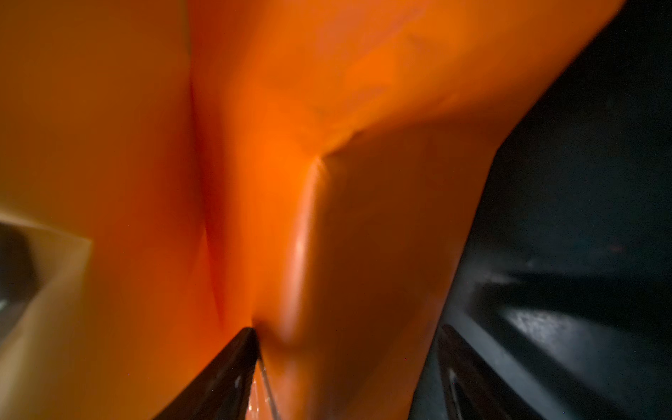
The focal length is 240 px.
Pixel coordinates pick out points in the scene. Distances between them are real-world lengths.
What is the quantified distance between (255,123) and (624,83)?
3.81 inches

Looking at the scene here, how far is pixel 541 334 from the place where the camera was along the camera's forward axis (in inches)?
3.22

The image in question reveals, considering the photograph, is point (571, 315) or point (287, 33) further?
point (571, 315)

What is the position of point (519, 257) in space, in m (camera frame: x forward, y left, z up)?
(0.083, -0.066, -0.016)

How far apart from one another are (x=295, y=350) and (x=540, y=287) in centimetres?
8.5

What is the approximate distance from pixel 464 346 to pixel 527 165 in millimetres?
60

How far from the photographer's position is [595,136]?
0.209 feet

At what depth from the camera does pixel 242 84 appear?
0.065 meters

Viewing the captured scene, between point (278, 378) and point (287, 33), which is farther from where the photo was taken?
point (278, 378)

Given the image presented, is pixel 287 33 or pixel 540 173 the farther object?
pixel 540 173

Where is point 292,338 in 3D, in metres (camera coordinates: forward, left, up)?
(0.077, 0.014, -0.038)

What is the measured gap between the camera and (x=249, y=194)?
75 millimetres

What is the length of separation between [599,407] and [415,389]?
0.078 meters

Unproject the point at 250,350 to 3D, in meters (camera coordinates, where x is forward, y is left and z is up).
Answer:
(0.088, 0.030, -0.047)

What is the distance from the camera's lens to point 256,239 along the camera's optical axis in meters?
0.080

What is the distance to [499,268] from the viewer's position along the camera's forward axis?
0.294 feet

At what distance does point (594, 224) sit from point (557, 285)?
22 mm

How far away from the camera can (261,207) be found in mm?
71

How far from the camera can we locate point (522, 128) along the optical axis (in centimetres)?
7.7

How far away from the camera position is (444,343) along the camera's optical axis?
0.085 m
